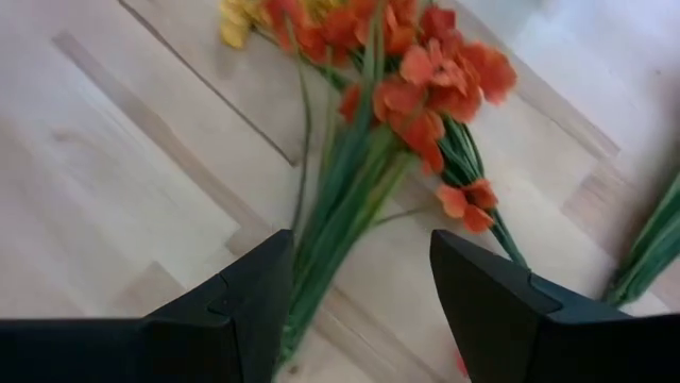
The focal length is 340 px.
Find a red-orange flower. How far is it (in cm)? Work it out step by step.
Pixel: (465, 201)
Opposite edges: (465, 187), (472, 231)
Apparent span = √((472 − 465)² + (231 − 187)²) = 45 px
Real span ≈ 2.3 cm
Distance from the camera = focal length × real span ÷ apparent span = 340 × 2.3 ÷ 45 = 17.4 cm
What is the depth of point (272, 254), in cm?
8.4
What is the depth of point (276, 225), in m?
0.191
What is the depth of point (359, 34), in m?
0.176
